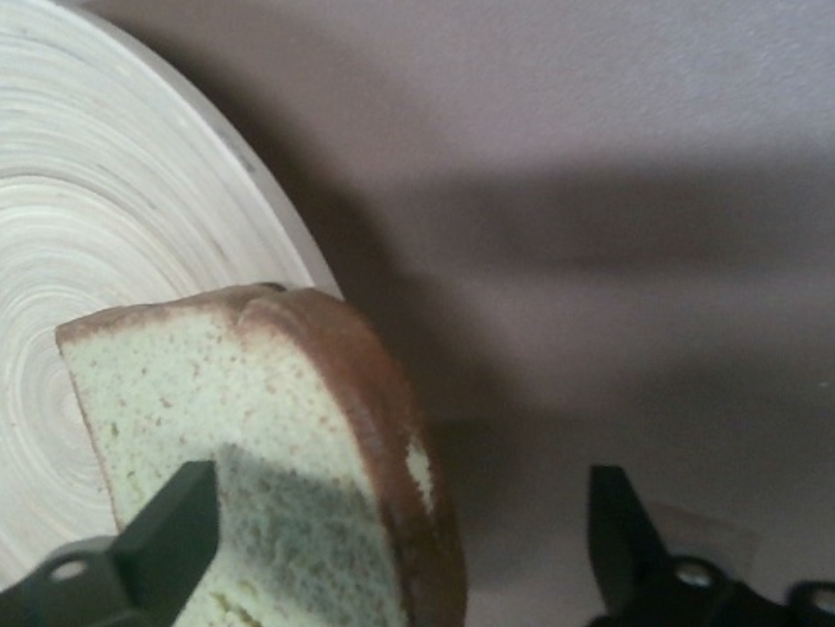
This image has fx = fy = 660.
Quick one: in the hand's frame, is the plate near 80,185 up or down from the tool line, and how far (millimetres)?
Move the gripper 74mm up.

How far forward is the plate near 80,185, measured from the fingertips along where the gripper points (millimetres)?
57mm.

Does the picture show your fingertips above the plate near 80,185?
Nope.

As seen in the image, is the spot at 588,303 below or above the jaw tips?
In the image, the spot at 588,303 is above the jaw tips.

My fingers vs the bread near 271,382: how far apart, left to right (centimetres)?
For the bread near 271,382: 2.9cm left.

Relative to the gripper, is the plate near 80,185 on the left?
yep

